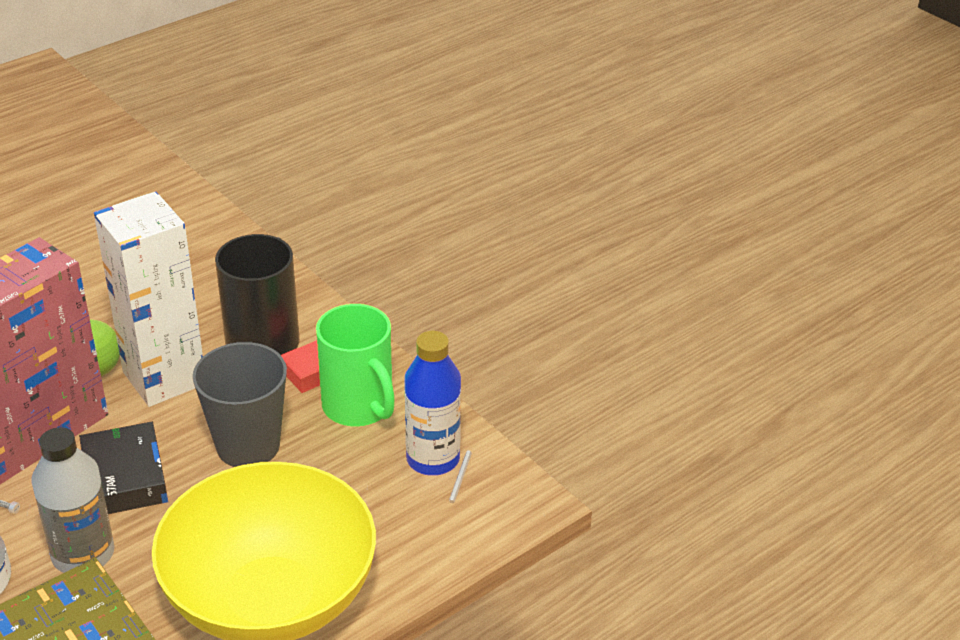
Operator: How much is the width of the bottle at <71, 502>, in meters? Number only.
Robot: 0.06
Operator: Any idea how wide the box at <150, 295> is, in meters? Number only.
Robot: 0.09
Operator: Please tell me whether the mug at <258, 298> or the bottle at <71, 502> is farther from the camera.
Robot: mug
